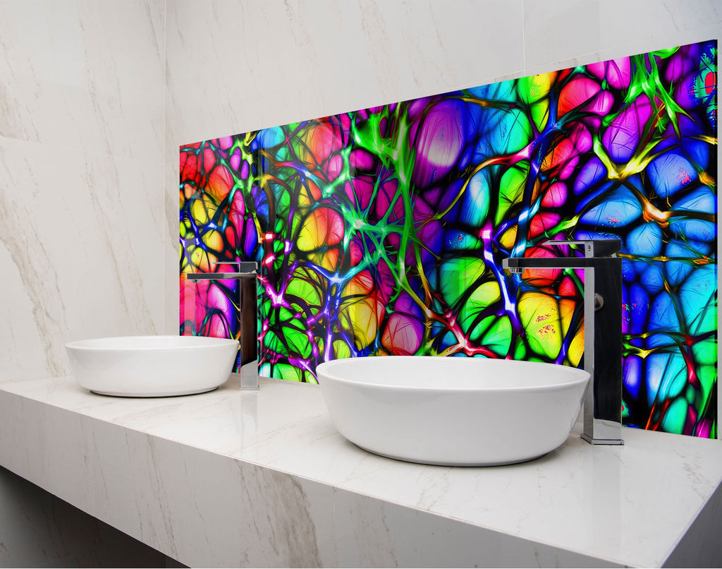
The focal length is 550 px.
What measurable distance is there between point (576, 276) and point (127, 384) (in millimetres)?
1102

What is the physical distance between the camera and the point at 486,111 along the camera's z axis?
1279mm

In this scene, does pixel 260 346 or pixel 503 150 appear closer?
pixel 503 150

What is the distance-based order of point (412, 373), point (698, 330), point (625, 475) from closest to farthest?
point (625, 475), point (698, 330), point (412, 373)

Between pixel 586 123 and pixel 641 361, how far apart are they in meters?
0.50

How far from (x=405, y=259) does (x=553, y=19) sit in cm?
63

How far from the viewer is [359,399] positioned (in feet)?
2.89

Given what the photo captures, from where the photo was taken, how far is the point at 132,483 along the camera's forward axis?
1115mm

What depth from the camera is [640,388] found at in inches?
43.3

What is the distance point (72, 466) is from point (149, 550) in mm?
923

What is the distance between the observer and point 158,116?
203cm

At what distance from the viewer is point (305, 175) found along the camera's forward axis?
161cm

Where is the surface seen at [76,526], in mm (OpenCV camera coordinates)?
(-918, 779, 1777)

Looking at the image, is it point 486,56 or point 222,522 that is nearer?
point 222,522

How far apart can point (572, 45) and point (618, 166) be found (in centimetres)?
28

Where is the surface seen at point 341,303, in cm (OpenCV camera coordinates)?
(-5, 5, 153)

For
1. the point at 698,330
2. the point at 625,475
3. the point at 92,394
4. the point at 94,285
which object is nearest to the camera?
the point at 625,475

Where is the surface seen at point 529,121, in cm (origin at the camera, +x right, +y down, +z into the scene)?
(37, -36, 122)

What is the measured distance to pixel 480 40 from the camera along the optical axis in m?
1.29

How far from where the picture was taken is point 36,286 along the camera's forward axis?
5.56ft

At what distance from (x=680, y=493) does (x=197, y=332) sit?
1.53m

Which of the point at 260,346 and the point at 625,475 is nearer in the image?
the point at 625,475

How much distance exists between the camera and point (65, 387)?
5.18ft
